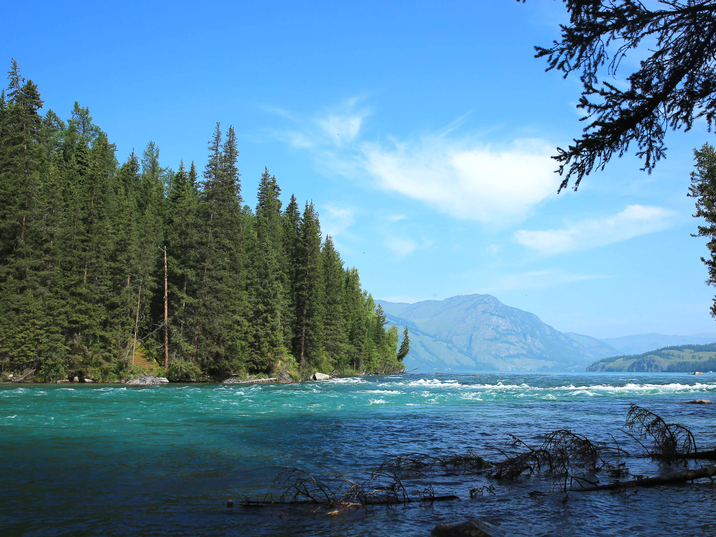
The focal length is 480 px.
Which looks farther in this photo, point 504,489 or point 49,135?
point 49,135

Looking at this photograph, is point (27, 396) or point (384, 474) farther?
point (27, 396)

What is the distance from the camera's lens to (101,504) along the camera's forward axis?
8341 mm

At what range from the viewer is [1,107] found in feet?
169

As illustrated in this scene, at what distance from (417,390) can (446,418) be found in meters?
19.4

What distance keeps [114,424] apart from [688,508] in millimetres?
18165

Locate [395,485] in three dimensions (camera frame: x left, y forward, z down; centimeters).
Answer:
(-71, 873, 409)

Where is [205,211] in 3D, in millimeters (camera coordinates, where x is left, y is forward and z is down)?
(15356, 49871, -5703)

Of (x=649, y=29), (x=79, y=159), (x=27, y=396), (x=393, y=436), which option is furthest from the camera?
(x=79, y=159)

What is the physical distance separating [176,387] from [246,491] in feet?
108

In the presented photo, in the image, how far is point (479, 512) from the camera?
788 cm

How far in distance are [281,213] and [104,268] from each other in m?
34.8

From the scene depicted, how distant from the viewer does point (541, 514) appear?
7.63 meters

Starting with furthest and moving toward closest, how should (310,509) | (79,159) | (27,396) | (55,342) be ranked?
1. (79,159)
2. (55,342)
3. (27,396)
4. (310,509)

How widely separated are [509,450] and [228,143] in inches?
1886

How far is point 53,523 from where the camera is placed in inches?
290

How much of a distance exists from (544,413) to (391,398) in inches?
451

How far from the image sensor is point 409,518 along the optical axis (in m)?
7.65

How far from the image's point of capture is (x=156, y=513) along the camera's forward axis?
783cm

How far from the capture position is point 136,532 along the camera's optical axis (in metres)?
6.95

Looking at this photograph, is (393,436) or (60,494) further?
(393,436)

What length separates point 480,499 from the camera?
8.65 metres

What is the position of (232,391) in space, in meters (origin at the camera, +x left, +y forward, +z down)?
(9.42, 36.59, 9.40)
